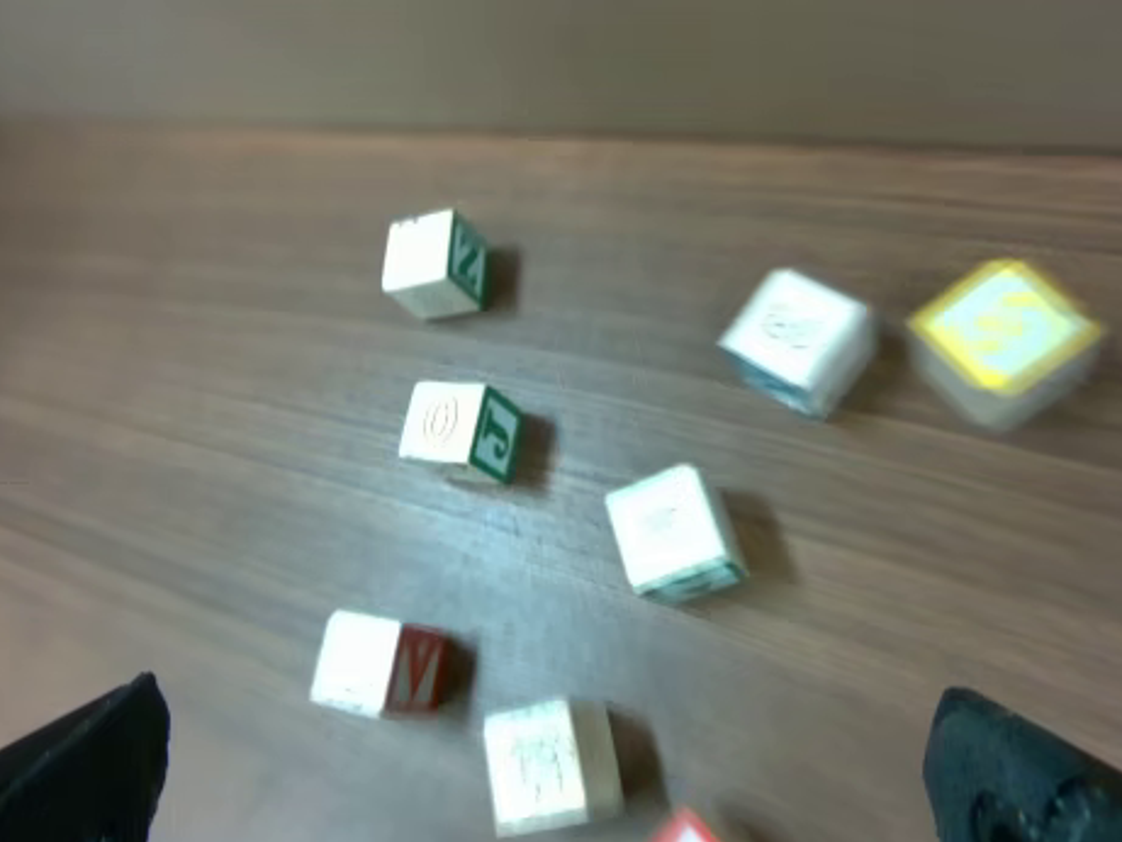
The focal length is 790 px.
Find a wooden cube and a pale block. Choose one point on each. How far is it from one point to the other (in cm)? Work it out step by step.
Wooden cube: pixel (801, 339), depth: about 23.4 cm
Pale block: pixel (682, 558), depth: about 22.9 cm
Offset in the image plane: about 7.4 cm
Depth offset = 23.4 - 22.9 = 0.5 cm
Total distance = sqrt(offset in the image plane^2 + depth offset^2) = sqrt(7.4^2 + 0.5^2) = 7.4 cm
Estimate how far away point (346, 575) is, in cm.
31.6
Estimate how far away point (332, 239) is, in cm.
38.3
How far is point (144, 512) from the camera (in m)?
0.38
